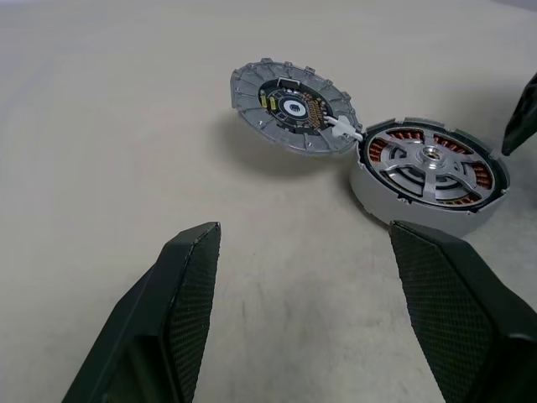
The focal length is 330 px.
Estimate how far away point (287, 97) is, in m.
0.221
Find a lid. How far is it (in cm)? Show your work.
Position in the image: (282, 98)
Edges: (238, 69), (352, 146)
Span in the image = sqrt((352 - 238)**2 + (146 - 69)**2) = 138 px
Actual span ~ 9.1 cm
Depth = focal length * actual span / span in the image = 330 * 9.1 / 138 = 21.8 cm
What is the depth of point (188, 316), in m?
0.069
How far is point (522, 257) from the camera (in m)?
0.180
